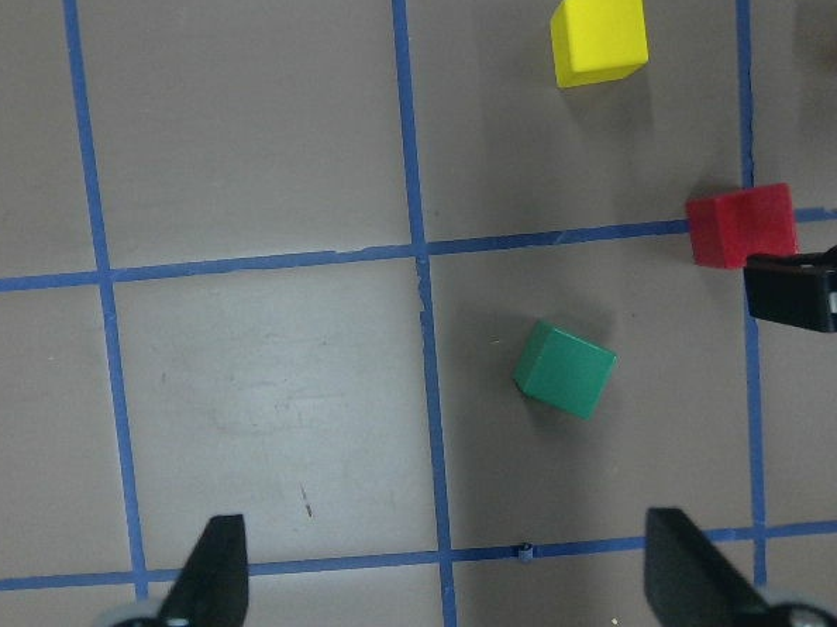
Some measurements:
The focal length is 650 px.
1. How far is the fingertip position from the red block seen at x=741, y=224?
a. 36.0 cm
b. 21.6 cm
c. 60.1 cm
d. 12.9 cm
a. 36.0 cm
